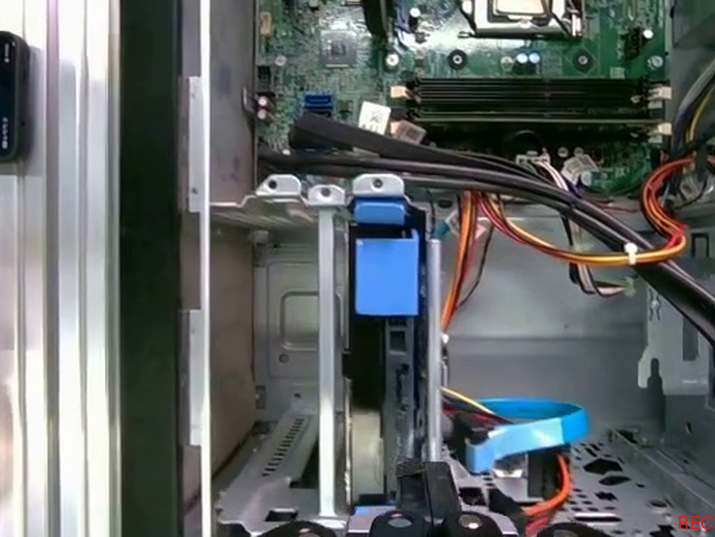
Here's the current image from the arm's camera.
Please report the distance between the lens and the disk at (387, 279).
0.190 m
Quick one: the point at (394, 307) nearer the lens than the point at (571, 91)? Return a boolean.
true
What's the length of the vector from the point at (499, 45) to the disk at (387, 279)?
0.206 m
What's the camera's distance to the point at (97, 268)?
0.358 m
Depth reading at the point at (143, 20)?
0.178 m
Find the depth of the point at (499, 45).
0.324 m
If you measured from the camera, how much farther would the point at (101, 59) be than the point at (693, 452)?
0.063 m
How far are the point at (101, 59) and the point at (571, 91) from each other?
0.291 m
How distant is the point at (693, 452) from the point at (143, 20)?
0.332 m
